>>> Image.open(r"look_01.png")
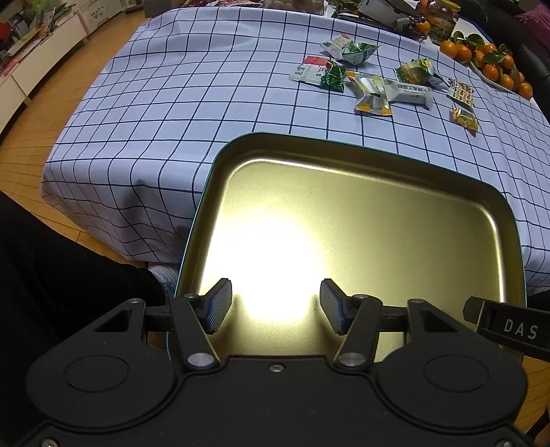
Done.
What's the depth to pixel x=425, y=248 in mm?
200
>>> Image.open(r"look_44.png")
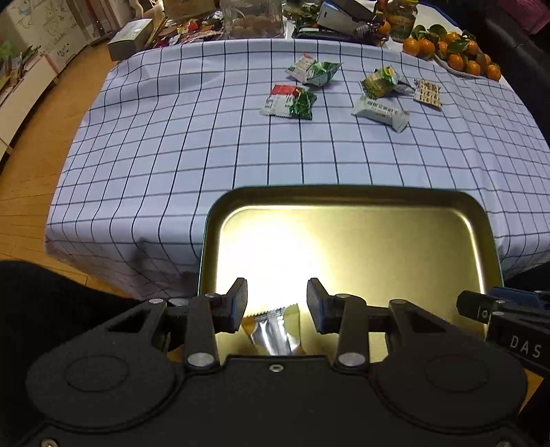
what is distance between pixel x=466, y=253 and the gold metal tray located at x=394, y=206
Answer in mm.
104
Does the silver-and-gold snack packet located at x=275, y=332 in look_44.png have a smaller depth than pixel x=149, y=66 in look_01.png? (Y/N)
Y
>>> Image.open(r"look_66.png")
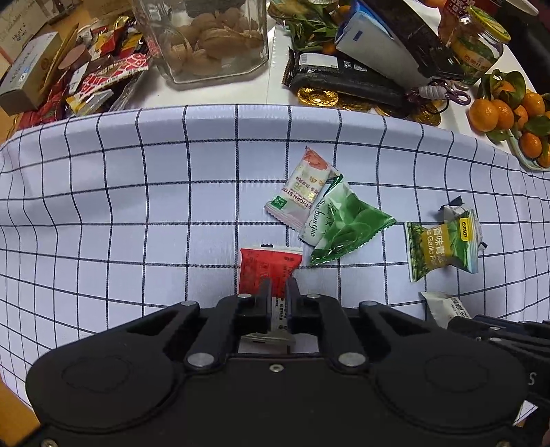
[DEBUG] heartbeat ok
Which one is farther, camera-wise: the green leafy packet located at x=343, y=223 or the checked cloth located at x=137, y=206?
checked cloth
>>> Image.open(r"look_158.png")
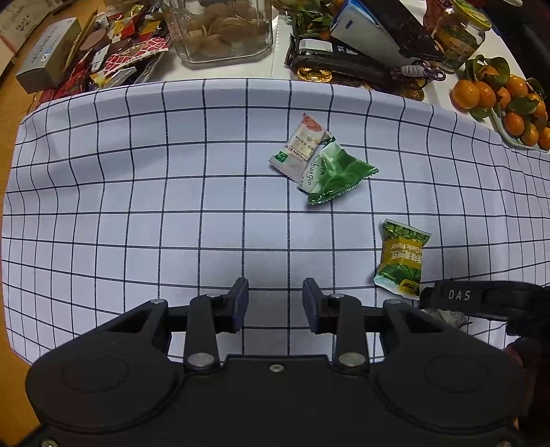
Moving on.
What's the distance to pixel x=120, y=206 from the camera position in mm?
229
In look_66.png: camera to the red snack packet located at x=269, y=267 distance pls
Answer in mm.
184
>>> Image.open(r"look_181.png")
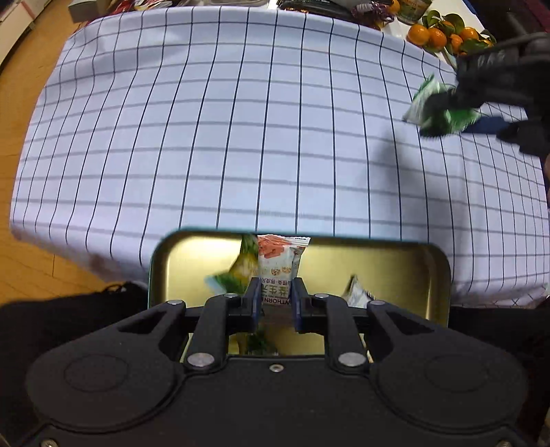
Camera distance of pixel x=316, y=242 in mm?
246
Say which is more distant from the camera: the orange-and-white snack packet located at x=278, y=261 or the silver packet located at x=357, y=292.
silver packet
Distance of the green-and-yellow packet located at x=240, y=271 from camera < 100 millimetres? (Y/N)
N
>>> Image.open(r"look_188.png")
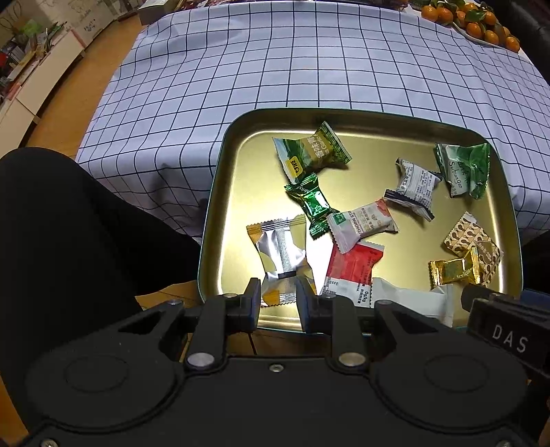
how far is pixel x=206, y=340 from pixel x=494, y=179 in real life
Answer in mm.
307
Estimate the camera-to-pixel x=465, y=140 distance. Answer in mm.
222
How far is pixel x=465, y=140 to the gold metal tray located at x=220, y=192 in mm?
274
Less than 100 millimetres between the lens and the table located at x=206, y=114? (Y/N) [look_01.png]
N
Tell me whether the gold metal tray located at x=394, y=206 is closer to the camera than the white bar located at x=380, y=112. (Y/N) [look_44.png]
Y
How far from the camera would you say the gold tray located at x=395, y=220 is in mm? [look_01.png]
209
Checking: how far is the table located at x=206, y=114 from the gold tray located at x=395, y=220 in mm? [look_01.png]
239
